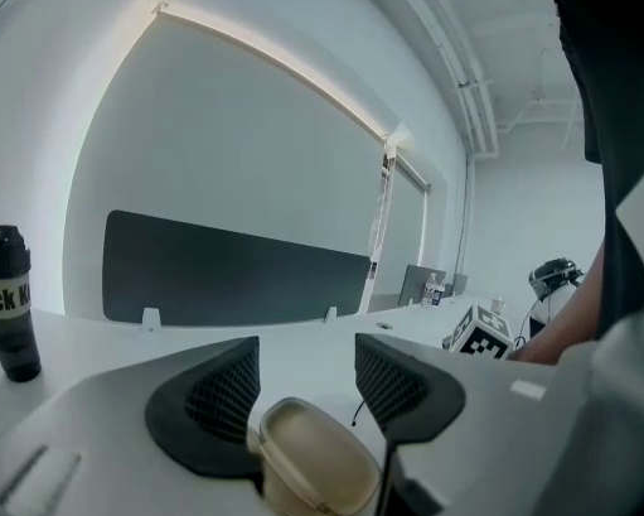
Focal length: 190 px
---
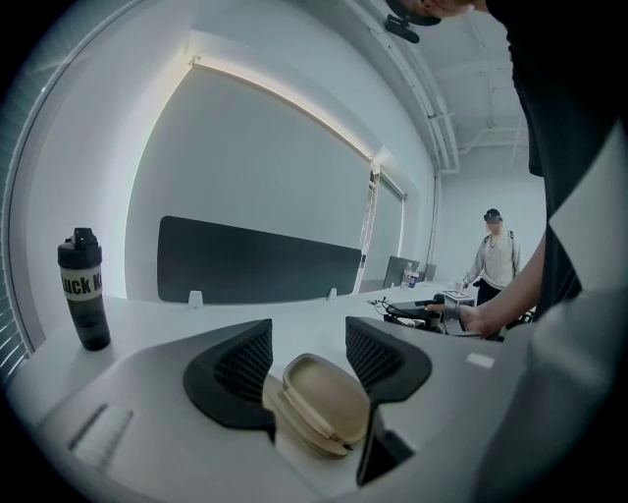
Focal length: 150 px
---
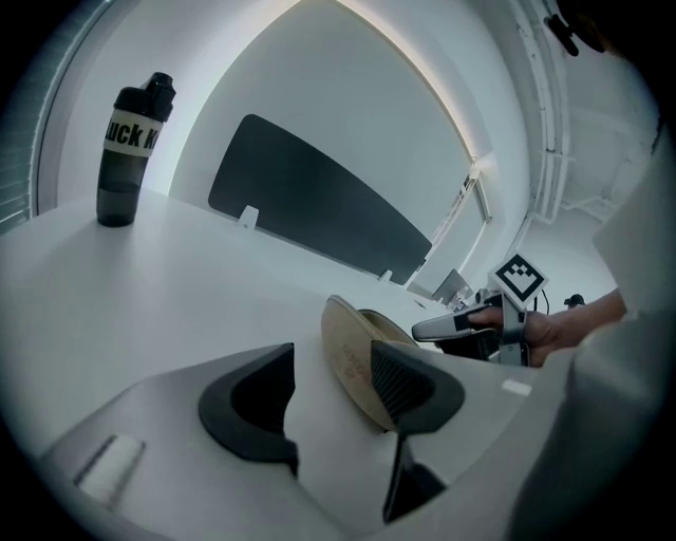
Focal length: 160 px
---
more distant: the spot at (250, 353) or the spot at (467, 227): spot at (467, 227)
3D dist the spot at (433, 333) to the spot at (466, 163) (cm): 122.6
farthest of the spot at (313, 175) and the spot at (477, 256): spot at (477, 256)
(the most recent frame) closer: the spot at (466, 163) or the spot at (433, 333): spot at (433, 333)
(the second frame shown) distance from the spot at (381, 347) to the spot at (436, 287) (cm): 211.1
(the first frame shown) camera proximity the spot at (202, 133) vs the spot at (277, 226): spot at (202, 133)
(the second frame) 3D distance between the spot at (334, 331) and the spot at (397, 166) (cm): 142.1
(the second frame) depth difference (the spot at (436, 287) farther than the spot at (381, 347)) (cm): 144.0
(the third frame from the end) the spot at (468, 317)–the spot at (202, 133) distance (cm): 77.5
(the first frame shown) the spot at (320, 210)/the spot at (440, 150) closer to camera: spot at (320, 210)
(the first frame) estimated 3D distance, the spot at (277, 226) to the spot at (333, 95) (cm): 72.5
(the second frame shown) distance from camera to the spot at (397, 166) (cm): 112.9
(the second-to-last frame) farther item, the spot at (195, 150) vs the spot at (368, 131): spot at (368, 131)
